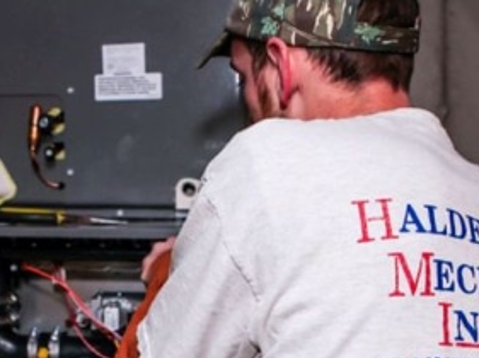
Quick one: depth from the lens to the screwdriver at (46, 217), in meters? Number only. 2.006
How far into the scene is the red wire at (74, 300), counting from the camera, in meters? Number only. 2.049
